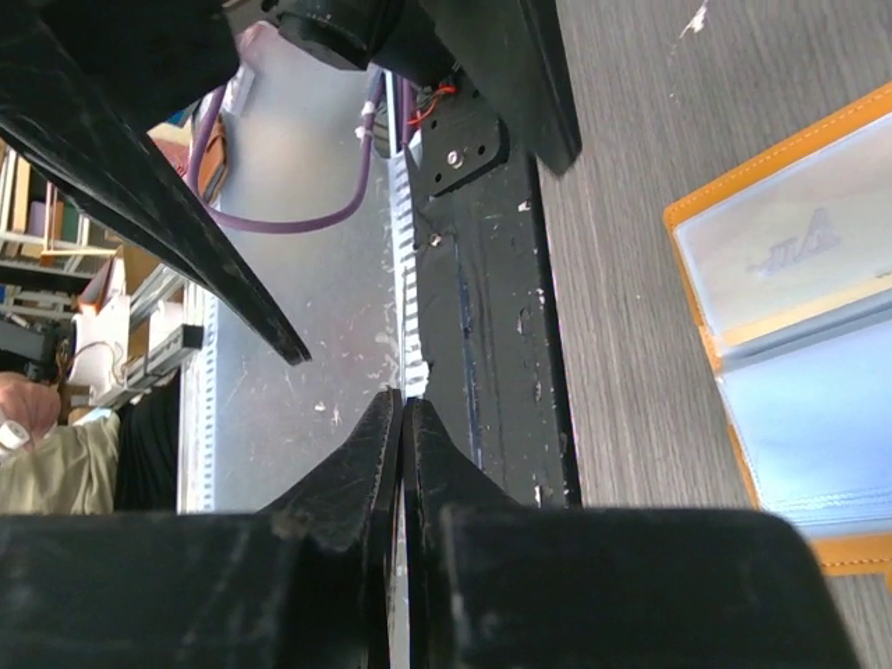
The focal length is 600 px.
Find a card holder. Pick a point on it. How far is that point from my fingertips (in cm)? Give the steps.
Where the fingertips would meet: at (400, 405), depth ≈ 14.9 cm
Card holder: at (834, 243), depth ≈ 21.4 cm
Forward = object depth - fingertip depth = 21.4 - 14.9 = 6.5 cm
Right of the fingertips ≈ 15.4 cm
Down from the fingertips ≈ -5.0 cm
Distance = sqrt(forward^2 + right^2 + down^2) = sqrt(6.5^2 + 15.4^2 + (-5.0)^2) = 17.4 cm
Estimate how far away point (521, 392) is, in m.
0.33
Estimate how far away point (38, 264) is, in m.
3.50
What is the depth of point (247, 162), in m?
0.68
